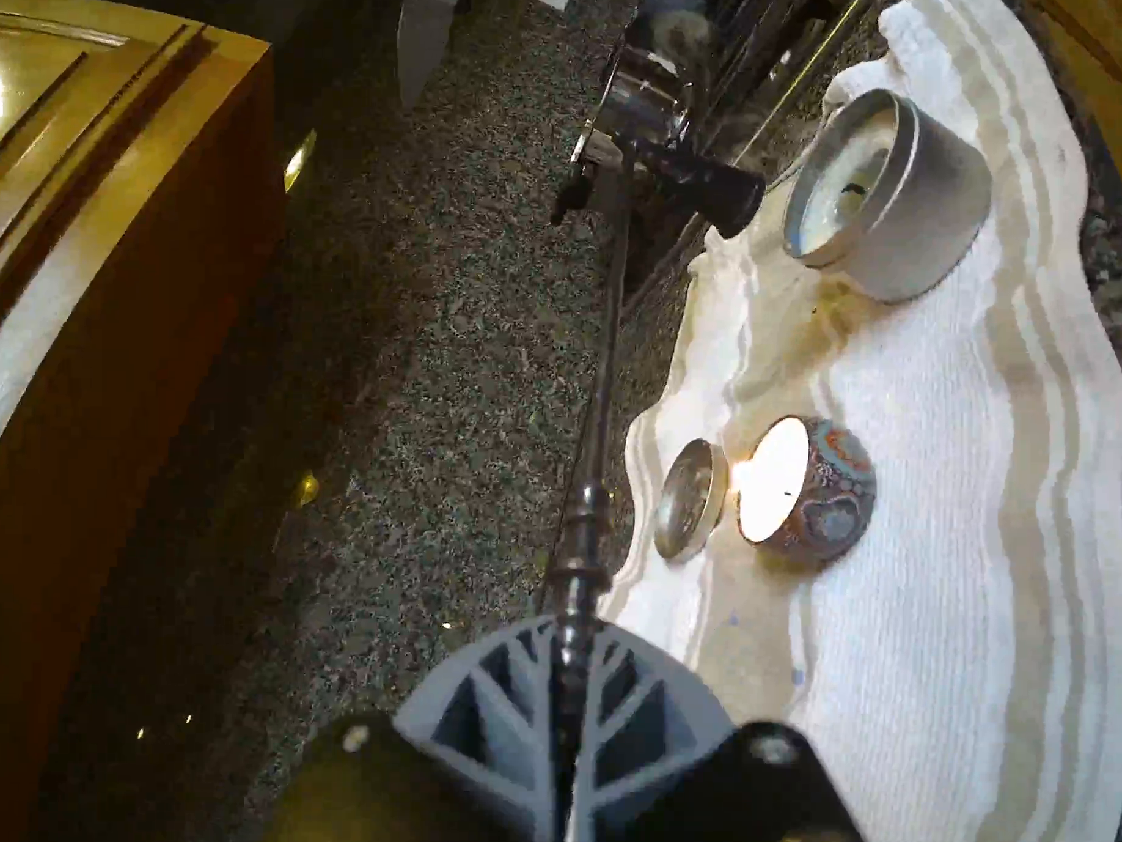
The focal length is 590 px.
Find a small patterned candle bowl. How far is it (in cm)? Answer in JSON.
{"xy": [808, 482], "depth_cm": 22.4}
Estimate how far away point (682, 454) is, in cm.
41.5
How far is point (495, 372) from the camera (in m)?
0.784
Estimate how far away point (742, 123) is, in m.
0.528
